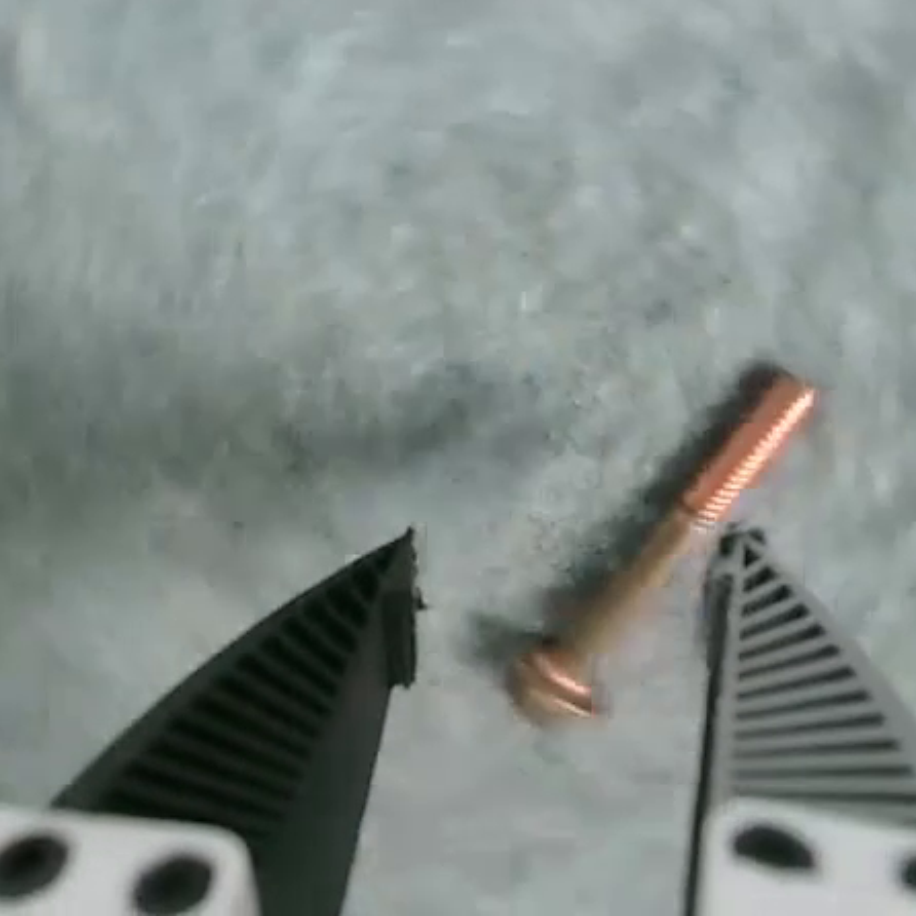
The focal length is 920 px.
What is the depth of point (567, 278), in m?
0.154
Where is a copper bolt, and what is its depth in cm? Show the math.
Pixel: (555, 674)
Endpoints: (529, 718), (812, 406)
Size in the image = sqrt((812 - 529)^2 + (718 - 406)^2) = 421 px
Actual size: about 7.8 cm
Depth = focal length * actual size / size in the image = 920 * 7.8 / 421 = 17.0 cm
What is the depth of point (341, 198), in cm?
15.7
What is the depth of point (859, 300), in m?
0.148
